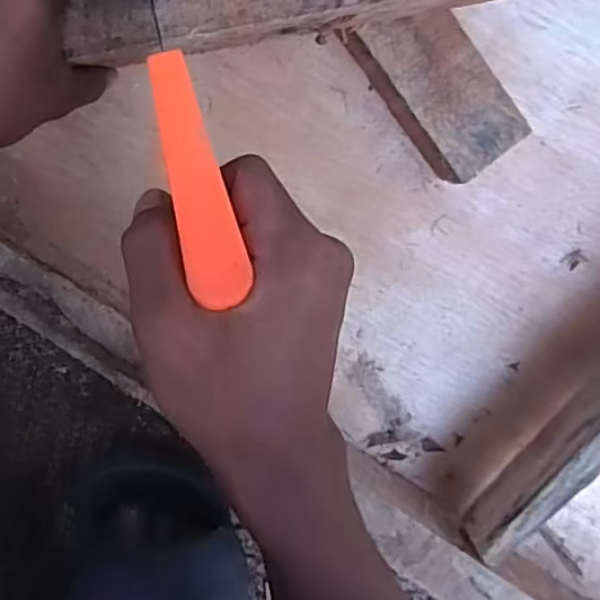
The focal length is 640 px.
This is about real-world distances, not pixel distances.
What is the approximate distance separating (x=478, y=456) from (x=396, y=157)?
22.1cm

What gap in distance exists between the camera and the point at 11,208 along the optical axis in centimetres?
41.9

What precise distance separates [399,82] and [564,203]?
0.158 metres

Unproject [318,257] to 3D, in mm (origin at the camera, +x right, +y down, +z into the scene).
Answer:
(5, -16, 229)

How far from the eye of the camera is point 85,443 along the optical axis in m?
0.485

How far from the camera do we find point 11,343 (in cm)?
46.0

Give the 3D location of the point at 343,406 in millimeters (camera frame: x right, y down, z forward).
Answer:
(25, 70, 495)

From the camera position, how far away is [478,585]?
1.597ft

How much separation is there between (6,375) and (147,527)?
0.153 meters

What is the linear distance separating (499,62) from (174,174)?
311 mm

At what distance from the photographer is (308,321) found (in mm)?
237

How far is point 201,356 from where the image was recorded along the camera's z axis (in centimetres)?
22.2

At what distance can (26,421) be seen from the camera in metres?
0.478

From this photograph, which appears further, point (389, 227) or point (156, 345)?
point (389, 227)

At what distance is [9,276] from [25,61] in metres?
0.150

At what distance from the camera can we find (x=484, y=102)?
1.369 feet

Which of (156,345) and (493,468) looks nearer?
(156,345)

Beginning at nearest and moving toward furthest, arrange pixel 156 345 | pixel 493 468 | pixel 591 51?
pixel 156 345 < pixel 591 51 < pixel 493 468

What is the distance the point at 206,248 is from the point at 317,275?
0.130 ft

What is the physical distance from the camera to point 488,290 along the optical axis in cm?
49.0

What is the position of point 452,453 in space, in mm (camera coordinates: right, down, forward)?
(103, 103, 520)

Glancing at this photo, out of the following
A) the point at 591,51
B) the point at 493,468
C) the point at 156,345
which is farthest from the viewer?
the point at 493,468
